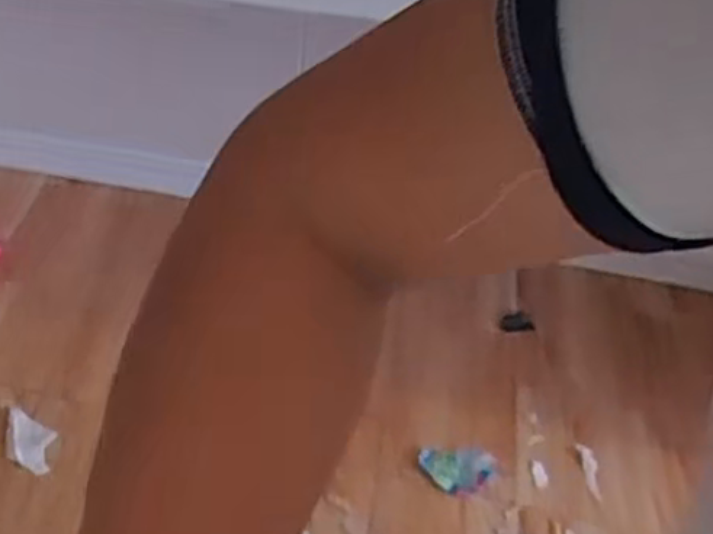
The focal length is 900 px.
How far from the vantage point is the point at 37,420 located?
153.0 cm

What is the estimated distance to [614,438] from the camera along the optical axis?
167.7 cm

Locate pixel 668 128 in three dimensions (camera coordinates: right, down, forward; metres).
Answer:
(0.071, -0.034, 0.228)

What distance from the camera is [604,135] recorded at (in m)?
0.236

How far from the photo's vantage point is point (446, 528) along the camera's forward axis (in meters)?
1.537

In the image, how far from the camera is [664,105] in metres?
0.225

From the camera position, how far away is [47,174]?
197.8cm

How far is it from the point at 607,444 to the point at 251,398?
4.761ft

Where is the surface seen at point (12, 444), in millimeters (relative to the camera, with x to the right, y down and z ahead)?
(-591, 305, 1500)

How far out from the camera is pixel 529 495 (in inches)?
62.65

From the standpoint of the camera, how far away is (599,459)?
1660 millimetres

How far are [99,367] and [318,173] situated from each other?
4.473ft

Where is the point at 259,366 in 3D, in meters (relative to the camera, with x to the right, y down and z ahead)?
(-0.035, 0.033, 0.313)

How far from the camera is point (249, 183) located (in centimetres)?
30.1

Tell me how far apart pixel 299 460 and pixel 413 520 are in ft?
4.186
